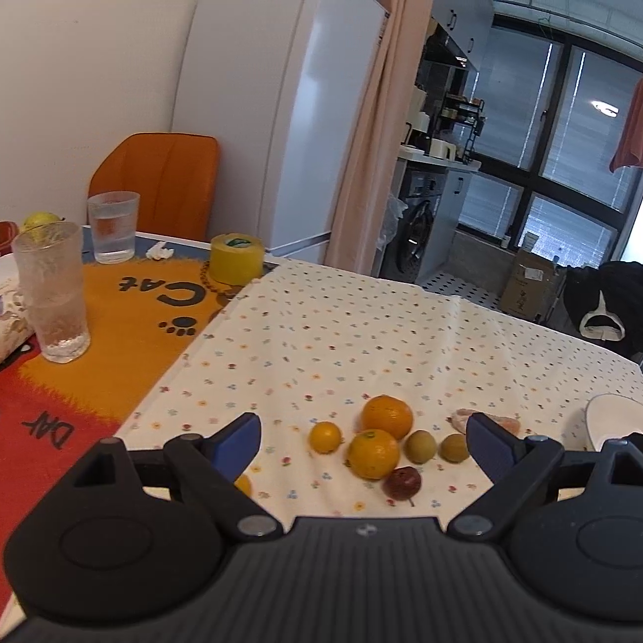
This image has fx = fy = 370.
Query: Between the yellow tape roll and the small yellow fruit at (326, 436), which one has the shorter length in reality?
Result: small yellow fruit
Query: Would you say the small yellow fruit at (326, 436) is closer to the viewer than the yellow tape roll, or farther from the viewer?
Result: closer
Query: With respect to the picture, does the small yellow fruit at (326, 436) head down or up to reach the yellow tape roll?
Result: up
